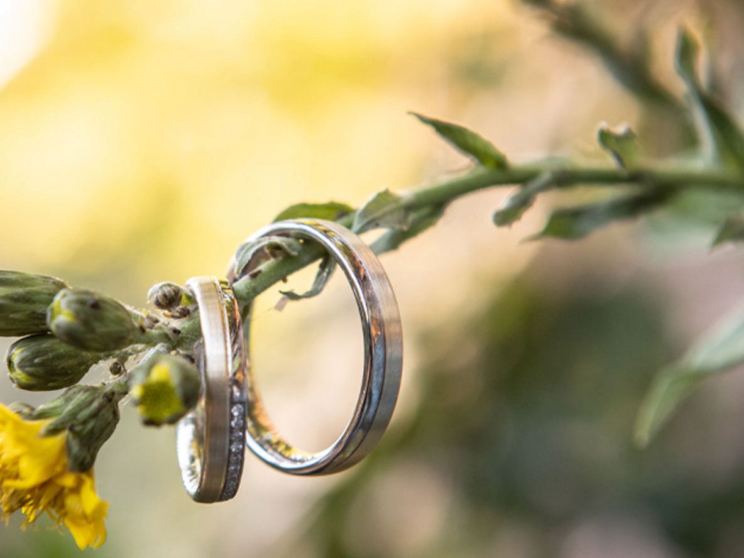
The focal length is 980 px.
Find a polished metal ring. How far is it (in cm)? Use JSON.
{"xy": [373, 352], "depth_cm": 7.6}
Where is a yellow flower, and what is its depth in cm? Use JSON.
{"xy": [32, 473], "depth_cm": 8.1}
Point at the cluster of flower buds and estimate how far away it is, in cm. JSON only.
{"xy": [87, 340], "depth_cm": 7.8}
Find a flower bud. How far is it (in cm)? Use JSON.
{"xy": [12, 301], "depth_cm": 8.5}
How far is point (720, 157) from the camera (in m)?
0.105
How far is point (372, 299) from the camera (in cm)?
7.6
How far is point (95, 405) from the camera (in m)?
0.082
